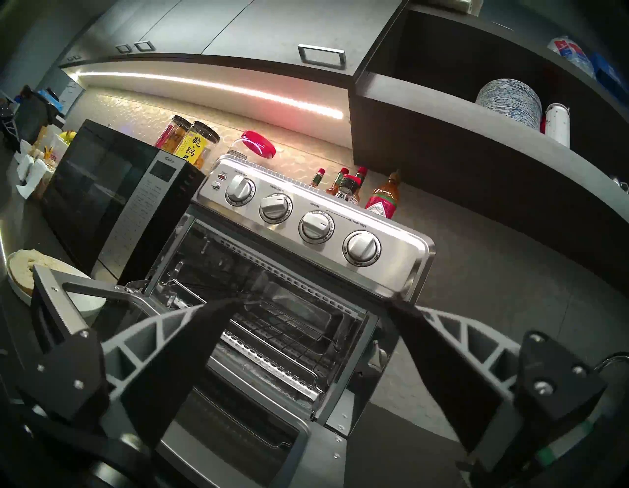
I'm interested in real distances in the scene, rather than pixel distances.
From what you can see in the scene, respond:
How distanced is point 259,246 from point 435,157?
1.524ft

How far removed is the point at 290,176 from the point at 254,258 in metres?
0.51

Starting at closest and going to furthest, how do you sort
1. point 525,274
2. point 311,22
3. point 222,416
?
1. point 222,416
2. point 311,22
3. point 525,274

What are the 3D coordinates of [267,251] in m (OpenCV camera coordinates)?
(-0.066, 0.019, 0.363)

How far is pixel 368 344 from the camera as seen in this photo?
301 mm

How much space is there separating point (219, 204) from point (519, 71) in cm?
84.7

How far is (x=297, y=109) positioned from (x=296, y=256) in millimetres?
532

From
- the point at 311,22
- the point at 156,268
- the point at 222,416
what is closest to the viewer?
the point at 222,416

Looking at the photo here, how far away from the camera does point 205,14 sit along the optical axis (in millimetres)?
648

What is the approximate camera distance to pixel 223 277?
0.39 meters

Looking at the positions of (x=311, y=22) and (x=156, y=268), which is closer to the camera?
(x=156, y=268)

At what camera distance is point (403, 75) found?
2.433 feet

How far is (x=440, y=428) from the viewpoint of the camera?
53.5 centimetres

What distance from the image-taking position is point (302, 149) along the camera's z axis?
82.2 cm

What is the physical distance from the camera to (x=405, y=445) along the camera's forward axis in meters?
0.47

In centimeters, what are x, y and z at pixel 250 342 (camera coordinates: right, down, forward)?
(-10.4, 17.6, 39.4)

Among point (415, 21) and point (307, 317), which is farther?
point (415, 21)

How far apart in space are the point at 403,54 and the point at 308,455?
962 mm

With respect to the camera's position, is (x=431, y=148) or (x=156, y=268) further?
(x=431, y=148)

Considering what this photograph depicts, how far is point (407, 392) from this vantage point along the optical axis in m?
0.58

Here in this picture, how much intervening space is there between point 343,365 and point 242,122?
2.986ft

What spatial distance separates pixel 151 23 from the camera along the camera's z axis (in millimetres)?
747

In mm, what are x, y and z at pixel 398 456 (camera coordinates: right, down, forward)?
(185, 465, 425)
